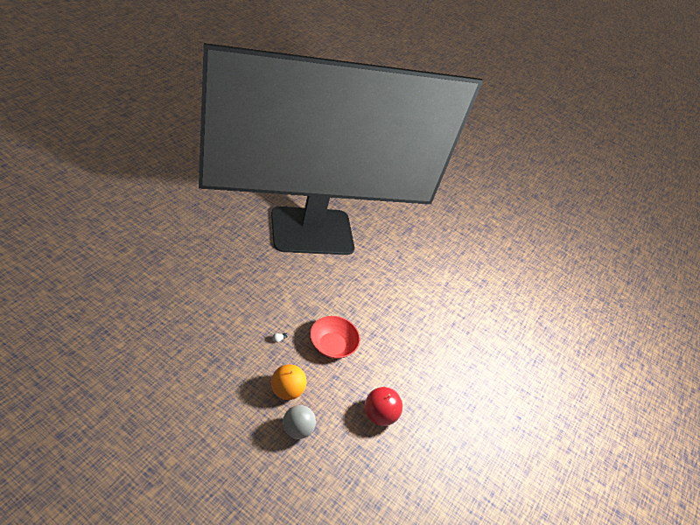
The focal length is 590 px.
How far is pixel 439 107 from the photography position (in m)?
1.36

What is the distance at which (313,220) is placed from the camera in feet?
5.22

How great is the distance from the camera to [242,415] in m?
1.20

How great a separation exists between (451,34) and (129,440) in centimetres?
225.6

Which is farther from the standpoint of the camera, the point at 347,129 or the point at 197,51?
the point at 197,51

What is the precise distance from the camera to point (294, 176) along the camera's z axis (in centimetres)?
145.3

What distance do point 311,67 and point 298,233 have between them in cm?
48.0

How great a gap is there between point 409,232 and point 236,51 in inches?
28.78

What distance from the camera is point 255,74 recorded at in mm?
1234

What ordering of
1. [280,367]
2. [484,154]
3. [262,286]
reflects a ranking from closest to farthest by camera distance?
[280,367] < [262,286] < [484,154]

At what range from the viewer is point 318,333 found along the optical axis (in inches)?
53.87

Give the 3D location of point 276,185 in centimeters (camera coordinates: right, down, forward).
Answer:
(-18.5, -19.1, 146.8)

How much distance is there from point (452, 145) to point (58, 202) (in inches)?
39.49

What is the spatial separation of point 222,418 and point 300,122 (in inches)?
26.31

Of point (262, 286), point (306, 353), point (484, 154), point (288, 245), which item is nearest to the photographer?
point (306, 353)

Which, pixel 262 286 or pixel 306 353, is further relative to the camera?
pixel 262 286

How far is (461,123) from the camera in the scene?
1.40 meters

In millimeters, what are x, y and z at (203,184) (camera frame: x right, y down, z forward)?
(-357, -191, 1432)

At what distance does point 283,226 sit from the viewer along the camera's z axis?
158.8cm

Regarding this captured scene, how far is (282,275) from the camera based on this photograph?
1482mm

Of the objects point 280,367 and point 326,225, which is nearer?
point 280,367

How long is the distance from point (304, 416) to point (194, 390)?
243 mm

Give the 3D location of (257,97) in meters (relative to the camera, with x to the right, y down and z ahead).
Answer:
(-0.201, -0.358, 1.275)
